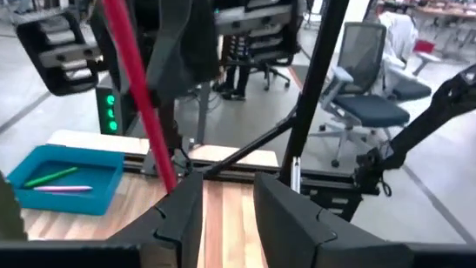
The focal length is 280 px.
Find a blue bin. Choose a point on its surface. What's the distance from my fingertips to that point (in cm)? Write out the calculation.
Where the fingertips would meet: at (233, 186), depth ≈ 11.0 cm
Blue bin: at (51, 157), depth ≈ 82.7 cm
Forward = object depth - fingertip depth = 82.7 - 11.0 = 71.7 cm
Right of the fingertips ≈ -46.9 cm
Down from the fingertips ≈ 4.1 cm
Total distance = √(forward² + right² + down²) = √(71.7² + (-46.9)² + 4.1²) = 85.8 cm
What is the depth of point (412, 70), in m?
3.018
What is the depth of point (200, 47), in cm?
16.9
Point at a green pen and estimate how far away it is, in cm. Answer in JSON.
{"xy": [50, 177], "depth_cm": 77.5}
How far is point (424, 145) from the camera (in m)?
2.966
